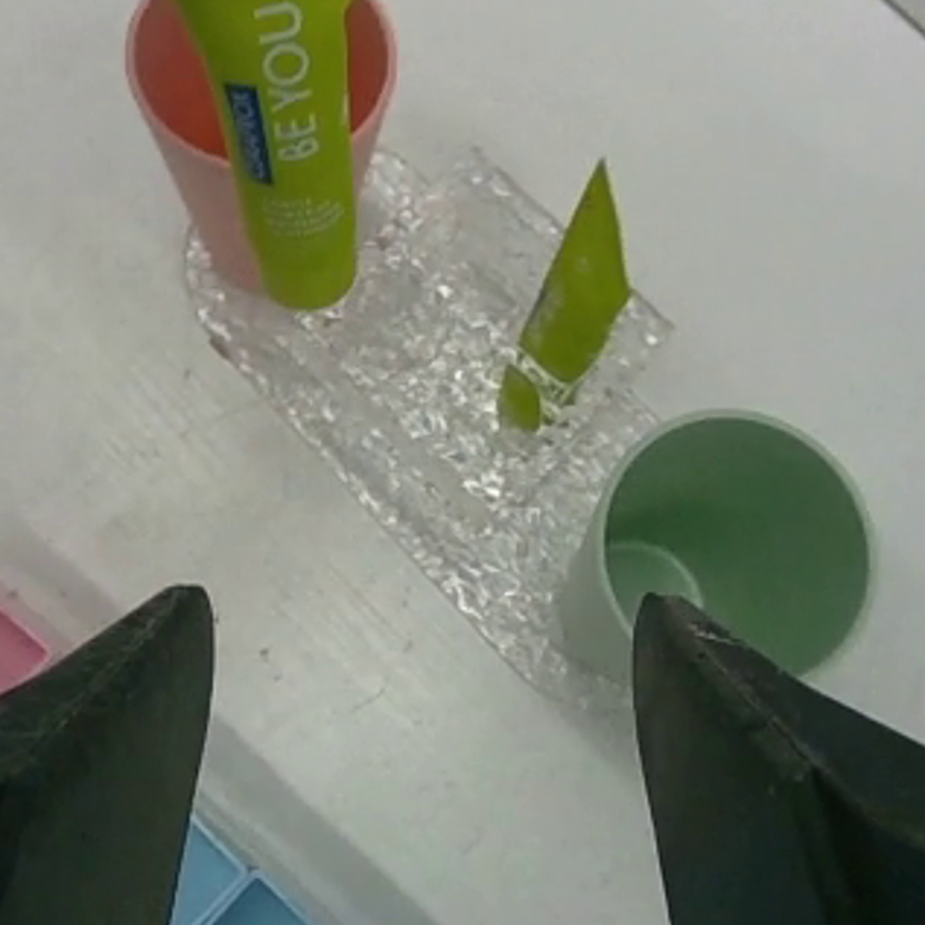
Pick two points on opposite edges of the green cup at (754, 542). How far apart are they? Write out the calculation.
Actual size ≈ 9.1 cm
Edges: (582, 551), (867, 537)
Size in the image = √((867 − 582)² + (551 − 537)²) = 285 px
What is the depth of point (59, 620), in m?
0.451
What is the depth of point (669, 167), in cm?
52.4
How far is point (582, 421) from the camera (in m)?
0.489
